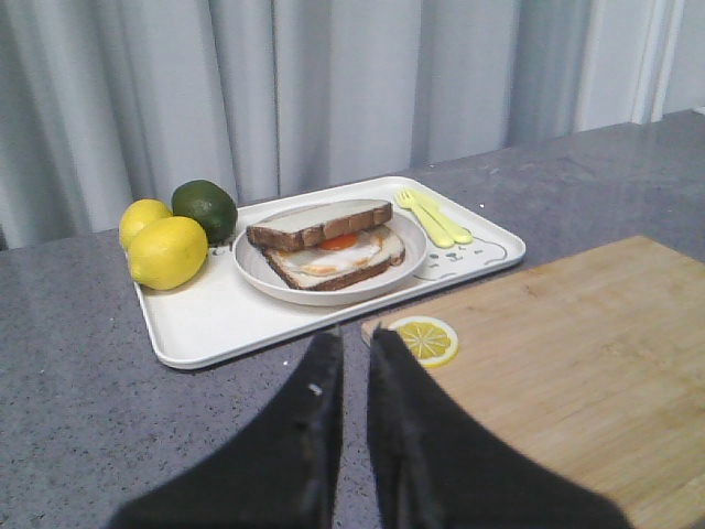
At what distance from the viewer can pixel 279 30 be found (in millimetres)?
663

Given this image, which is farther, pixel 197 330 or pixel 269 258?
pixel 269 258

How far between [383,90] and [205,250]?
385mm

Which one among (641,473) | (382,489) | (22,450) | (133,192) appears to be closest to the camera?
(382,489)

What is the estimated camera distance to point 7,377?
1.396 ft

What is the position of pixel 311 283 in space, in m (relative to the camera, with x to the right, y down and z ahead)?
(-0.039, 0.040, 0.494)

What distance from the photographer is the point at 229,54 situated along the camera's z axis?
2.146 feet

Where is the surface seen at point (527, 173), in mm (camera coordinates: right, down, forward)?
(250, -96, 779)

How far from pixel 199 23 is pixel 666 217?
22.88 inches

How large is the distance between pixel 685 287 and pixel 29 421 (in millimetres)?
536

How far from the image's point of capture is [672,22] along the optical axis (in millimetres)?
912

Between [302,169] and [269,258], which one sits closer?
[269,258]

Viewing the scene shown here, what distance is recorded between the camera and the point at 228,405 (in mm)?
392

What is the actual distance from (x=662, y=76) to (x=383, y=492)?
1069mm

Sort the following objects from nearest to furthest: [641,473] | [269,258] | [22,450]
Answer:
[641,473], [22,450], [269,258]

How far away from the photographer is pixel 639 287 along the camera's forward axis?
18.93 inches

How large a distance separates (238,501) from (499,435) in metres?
0.314

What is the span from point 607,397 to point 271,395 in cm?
23.4

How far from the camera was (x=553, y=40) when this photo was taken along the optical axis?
87.5cm

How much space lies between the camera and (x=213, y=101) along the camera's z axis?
654mm

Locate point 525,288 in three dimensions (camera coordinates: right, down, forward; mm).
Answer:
(155, 43, 487)

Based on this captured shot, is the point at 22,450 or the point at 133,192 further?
the point at 133,192

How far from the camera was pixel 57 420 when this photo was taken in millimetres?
384
